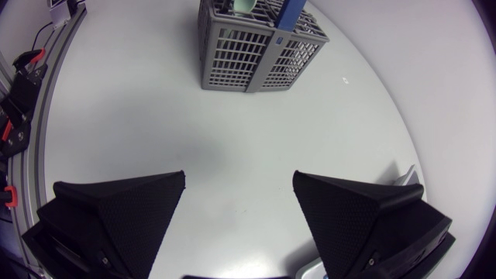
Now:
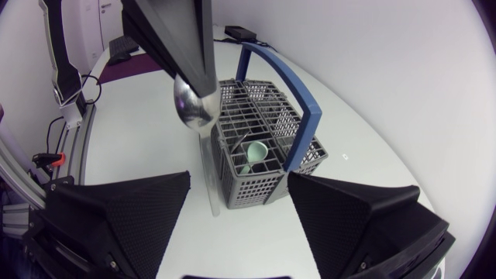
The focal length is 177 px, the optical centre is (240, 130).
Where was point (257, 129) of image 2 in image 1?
out of view
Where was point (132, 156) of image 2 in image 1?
[112, 43]
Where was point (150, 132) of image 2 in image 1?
[136, 22]
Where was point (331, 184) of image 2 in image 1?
on the gripper
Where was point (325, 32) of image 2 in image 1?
out of view
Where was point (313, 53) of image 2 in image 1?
out of view
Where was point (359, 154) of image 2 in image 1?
[358, 86]
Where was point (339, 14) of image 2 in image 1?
out of view
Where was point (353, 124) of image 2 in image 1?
[354, 60]
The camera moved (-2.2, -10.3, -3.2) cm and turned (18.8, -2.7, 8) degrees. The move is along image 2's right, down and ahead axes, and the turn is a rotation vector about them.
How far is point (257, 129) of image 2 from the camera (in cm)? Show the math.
Match in image 1: out of view, so can't triangulate
Depth ≈ 26.3 cm
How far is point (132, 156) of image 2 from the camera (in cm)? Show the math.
Match in image 1: (112, 43)
Lens distortion: too large to triangulate
Depth ≈ 32.3 cm
